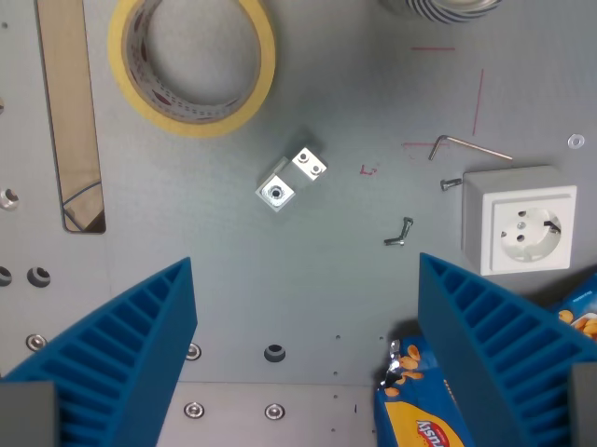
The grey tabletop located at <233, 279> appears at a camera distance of 45.1 cm.
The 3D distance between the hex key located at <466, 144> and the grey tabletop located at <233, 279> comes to 20.4 cm.
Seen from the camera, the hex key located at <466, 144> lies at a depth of 40.8 cm.
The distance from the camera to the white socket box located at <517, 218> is 39.4 cm.
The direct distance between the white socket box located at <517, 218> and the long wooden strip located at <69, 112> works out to 31.9 cm.
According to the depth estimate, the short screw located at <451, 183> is 41.8 cm from the camera.
